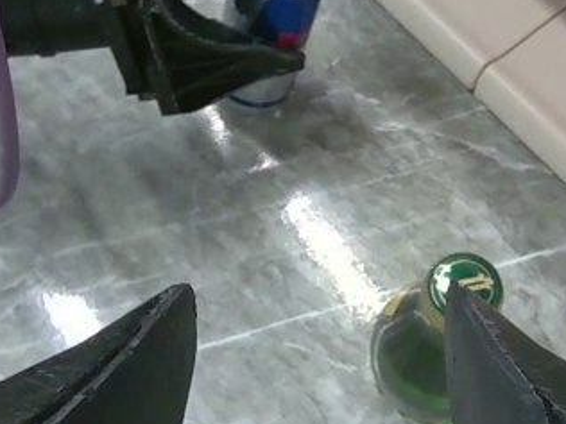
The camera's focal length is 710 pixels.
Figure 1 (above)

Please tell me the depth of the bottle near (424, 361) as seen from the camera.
The camera sees the bottle near (424, 361) at a depth of 28.7 centimetres.
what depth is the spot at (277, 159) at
Looking through the camera, the spot at (277, 159) is about 46.9 centimetres away.
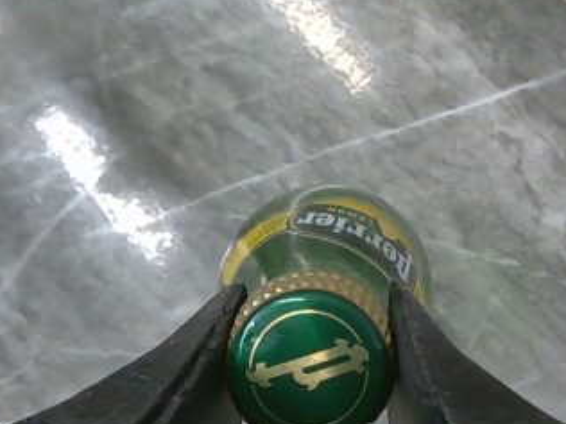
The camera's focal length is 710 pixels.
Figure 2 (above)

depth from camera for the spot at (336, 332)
Looking through the camera, the spot at (336, 332) is about 11.3 centimetres away.
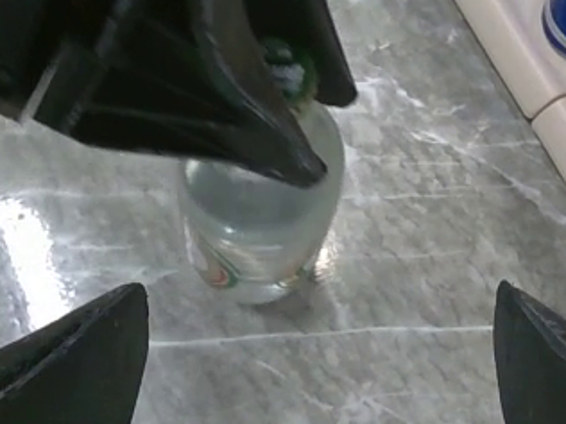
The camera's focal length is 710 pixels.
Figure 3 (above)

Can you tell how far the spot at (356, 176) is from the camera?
The spot at (356, 176) lies at roughly 39.5 centimetres from the camera.
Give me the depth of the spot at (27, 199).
The camera sees the spot at (27, 199) at a depth of 39.2 centimetres.
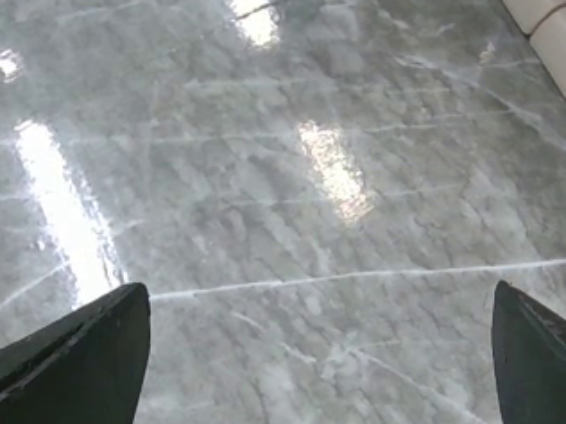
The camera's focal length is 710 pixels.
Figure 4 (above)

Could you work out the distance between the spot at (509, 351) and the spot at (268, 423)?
Measured in 3D, the distance from the spot at (509, 351) to the spot at (268, 423) is 22.3 centimetres.
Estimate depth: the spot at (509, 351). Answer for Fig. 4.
The spot at (509, 351) appears at a camera distance of 12.8 centimetres.
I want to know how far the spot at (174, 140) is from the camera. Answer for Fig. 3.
The distance between the lens and the spot at (174, 140) is 21.1 centimetres.
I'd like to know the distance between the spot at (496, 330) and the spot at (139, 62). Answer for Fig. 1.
The segment joining the spot at (496, 330) and the spot at (139, 62) has a length of 30.0 centimetres.
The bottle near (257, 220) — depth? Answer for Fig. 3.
From the lens, the bottle near (257, 220) is about 25.1 centimetres away.
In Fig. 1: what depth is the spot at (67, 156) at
In camera coordinates, the spot at (67, 156) has a depth of 49.1 centimetres.
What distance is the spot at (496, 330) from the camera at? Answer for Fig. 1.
From where the picture was taken, the spot at (496, 330) is about 11.1 centimetres away.
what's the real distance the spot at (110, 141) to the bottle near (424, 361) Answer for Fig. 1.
The straight-line distance between the spot at (110, 141) and the bottle near (424, 361) is 29.0 centimetres.
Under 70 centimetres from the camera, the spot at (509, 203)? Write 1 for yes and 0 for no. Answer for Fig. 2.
1
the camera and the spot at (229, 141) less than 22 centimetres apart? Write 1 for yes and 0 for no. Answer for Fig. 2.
0
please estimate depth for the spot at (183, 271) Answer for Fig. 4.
The z-distance from the camera to the spot at (183, 271) is 35.0 centimetres.
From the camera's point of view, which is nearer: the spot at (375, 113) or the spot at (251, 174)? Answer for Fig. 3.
Comparing the spot at (375, 113) and the spot at (251, 174), the smaller distance from the camera belongs to the spot at (251, 174).
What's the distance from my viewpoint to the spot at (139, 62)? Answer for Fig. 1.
The spot at (139, 62) has a depth from the camera of 37.4 centimetres.
